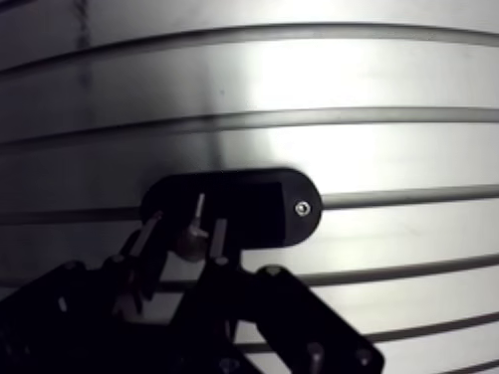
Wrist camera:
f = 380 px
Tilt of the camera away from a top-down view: 12 deg
